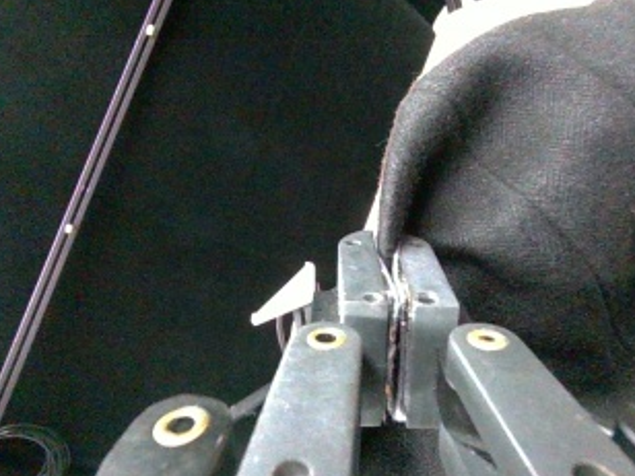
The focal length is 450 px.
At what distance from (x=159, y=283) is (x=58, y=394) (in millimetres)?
394

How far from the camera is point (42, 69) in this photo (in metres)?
1.088

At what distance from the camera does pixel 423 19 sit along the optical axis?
1.551 meters

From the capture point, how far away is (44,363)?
122.1 cm

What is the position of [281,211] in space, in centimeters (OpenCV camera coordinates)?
(-11.2, -8.5, 143.2)

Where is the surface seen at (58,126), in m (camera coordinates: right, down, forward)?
(-0.629, -0.272, 1.122)

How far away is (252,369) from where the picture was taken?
1.482 meters

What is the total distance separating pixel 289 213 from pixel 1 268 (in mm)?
768

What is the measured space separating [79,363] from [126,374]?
0.128 meters

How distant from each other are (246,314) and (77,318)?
468 millimetres

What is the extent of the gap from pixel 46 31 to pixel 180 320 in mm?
813

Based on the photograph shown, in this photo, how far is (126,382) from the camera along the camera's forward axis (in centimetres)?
132.2

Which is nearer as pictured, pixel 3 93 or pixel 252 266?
pixel 3 93

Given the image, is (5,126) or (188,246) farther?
(188,246)

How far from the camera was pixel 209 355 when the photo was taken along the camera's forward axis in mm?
1411

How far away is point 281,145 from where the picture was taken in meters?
1.397

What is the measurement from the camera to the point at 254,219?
139.8 centimetres

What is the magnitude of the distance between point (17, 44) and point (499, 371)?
1.312 meters

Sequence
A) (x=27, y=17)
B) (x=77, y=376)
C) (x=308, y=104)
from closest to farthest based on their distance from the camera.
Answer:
(x=27, y=17), (x=77, y=376), (x=308, y=104)

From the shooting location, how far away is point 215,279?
1377 mm

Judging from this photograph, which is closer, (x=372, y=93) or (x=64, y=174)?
(x=64, y=174)

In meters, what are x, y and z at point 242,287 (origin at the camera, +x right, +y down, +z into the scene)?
(-0.233, 0.155, 1.418)

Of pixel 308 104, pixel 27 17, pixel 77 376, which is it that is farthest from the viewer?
pixel 308 104
